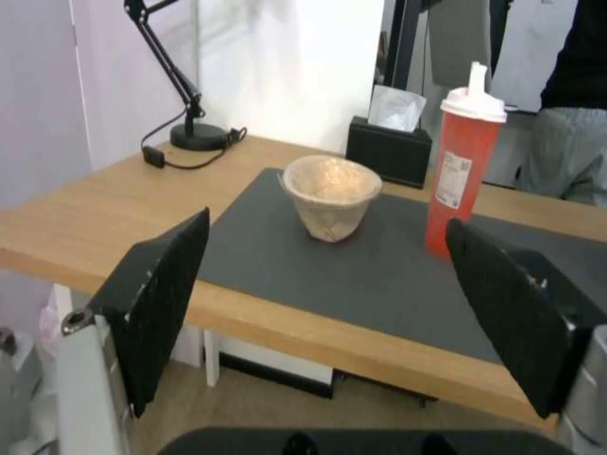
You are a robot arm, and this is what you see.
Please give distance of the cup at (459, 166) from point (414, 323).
The distance separating the cup at (459, 166) and point (414, 323) is roughly 19.6 cm.
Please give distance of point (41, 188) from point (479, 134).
The distance separating point (41, 188) and point (479, 134) is roughly 111.0 cm.
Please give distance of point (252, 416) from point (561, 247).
The distance separating point (252, 416) and point (561, 247) is roughly 103.6 cm.
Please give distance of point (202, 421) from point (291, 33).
The distance separating point (202, 421) and point (291, 33) is roughly 104.8 cm.
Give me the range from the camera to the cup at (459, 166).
From the viewpoint of this photo, the cup at (459, 166) is 43.6 cm away.
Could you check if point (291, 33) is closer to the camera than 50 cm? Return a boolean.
False
